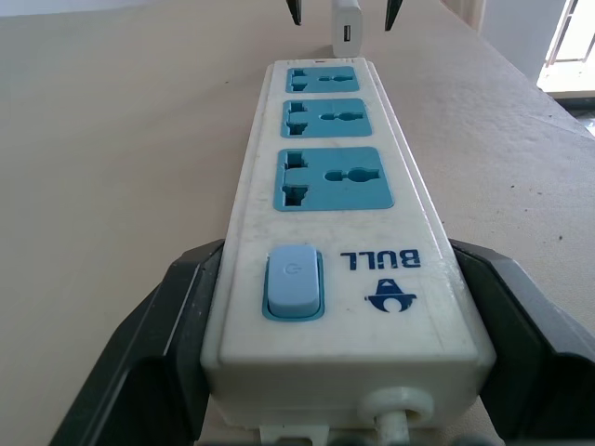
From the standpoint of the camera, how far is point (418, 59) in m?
0.271

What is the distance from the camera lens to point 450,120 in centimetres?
19.5

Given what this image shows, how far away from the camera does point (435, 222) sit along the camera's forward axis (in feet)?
0.301

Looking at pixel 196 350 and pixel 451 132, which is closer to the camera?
pixel 196 350

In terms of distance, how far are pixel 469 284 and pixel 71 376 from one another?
0.335 ft

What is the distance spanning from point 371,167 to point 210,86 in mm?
187

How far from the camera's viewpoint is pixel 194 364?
0.067 m

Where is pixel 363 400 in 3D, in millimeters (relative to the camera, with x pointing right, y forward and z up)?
(13, 73, -35)

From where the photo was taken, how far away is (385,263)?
0.266 ft

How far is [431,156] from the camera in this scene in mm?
170

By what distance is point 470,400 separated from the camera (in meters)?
0.073

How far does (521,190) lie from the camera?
145 millimetres

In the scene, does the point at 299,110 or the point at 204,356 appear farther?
the point at 299,110

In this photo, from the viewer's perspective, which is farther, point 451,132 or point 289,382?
point 451,132

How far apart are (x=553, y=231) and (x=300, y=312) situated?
10.5 centimetres

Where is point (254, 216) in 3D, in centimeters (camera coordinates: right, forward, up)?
(-1.1, 9.6, 0.2)

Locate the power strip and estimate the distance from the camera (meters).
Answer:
(335, 233), 0.089 meters

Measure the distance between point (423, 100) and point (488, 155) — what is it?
66mm
